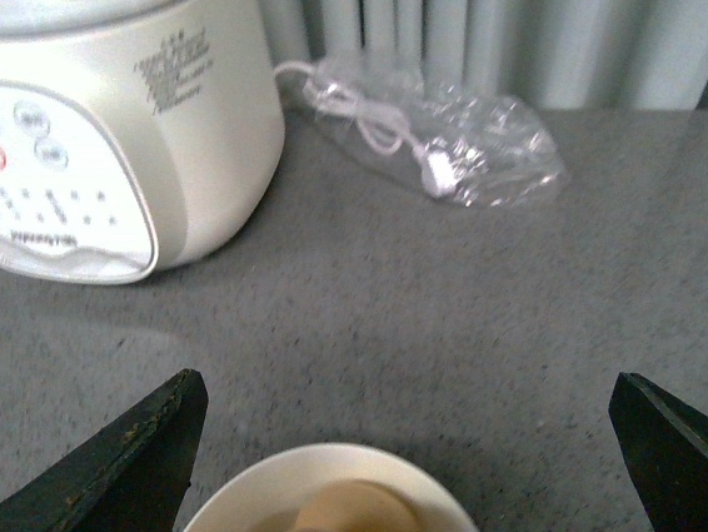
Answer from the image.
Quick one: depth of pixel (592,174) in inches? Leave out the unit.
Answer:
15.8
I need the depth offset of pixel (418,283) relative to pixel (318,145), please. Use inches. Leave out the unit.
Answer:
-5.1
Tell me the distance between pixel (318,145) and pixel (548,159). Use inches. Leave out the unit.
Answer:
7.8
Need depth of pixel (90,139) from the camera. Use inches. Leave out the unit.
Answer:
9.5
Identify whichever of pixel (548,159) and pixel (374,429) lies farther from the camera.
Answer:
pixel (548,159)
